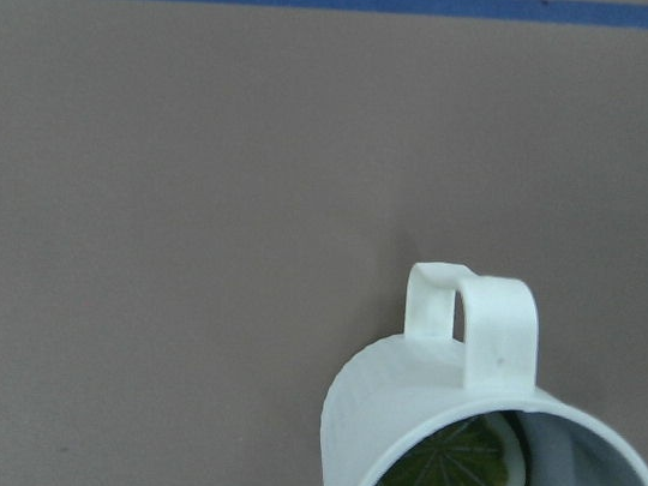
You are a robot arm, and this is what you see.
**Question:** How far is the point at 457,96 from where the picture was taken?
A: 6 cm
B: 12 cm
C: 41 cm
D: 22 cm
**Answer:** D: 22 cm

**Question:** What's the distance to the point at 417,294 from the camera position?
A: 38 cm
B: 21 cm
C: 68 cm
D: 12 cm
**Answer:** B: 21 cm

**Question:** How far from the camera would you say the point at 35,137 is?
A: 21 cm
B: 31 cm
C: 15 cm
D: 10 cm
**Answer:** A: 21 cm

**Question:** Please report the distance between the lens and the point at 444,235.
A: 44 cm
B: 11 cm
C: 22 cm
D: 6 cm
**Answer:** C: 22 cm

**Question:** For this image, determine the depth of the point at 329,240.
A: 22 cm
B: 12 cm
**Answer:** A: 22 cm

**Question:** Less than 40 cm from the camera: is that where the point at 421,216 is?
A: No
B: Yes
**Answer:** B: Yes

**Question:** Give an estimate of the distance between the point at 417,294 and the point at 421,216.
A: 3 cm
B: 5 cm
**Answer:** A: 3 cm

